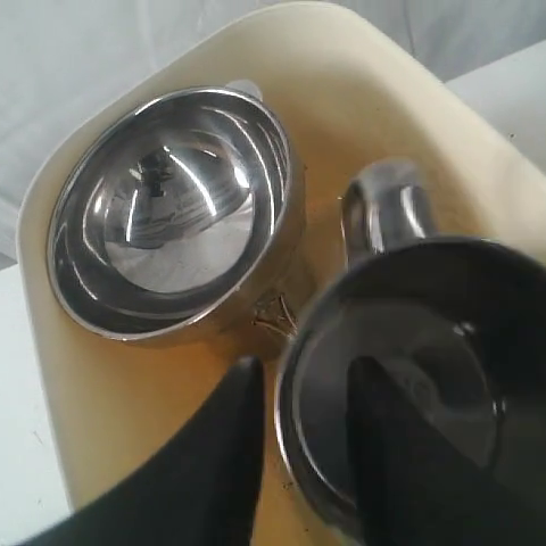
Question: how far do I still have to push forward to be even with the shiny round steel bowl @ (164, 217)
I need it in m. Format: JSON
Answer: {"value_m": 0.145}

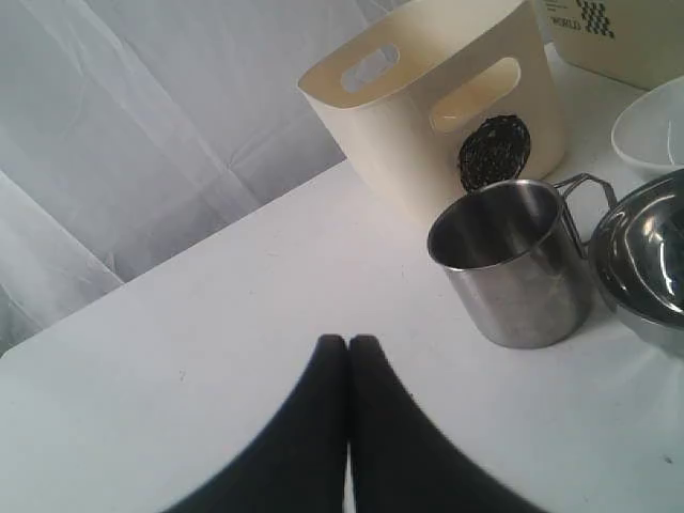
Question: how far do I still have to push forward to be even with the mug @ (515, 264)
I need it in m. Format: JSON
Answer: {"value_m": 0.159}

